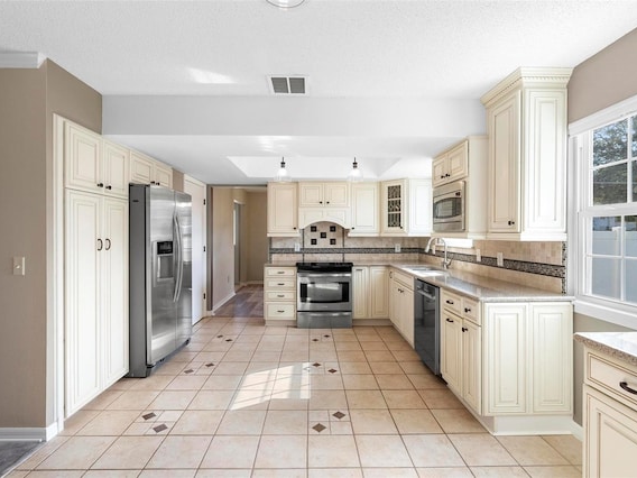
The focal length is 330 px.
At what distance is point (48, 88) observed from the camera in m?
2.12

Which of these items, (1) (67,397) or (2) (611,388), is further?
(1) (67,397)

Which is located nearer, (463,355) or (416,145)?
(463,355)

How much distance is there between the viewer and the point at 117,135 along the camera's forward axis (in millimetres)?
2627

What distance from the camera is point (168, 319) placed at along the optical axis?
10.9ft

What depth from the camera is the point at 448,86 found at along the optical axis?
2436mm

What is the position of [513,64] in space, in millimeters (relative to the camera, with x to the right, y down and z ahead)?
(1254, -1123, 2123)

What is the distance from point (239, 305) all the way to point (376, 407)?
13.1 ft

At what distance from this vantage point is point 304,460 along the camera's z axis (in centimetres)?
192

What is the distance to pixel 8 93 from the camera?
2.10 metres

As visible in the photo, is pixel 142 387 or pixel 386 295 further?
pixel 386 295

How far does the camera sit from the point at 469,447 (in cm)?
205

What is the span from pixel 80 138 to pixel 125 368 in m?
1.98

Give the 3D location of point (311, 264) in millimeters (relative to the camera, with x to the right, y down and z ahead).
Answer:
(-108, 376, 4891)

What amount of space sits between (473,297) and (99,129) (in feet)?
10.1

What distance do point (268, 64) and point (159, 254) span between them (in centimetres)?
203

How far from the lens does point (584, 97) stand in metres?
2.12

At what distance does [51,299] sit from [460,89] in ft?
10.5

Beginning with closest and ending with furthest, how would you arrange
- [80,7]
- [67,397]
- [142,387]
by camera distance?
1. [80,7]
2. [67,397]
3. [142,387]

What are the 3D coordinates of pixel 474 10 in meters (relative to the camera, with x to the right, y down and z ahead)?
(0.77, -1.12, 1.61)

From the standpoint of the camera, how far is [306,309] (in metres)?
4.69

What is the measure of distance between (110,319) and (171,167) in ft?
6.14

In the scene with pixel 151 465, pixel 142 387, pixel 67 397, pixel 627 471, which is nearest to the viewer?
pixel 627 471
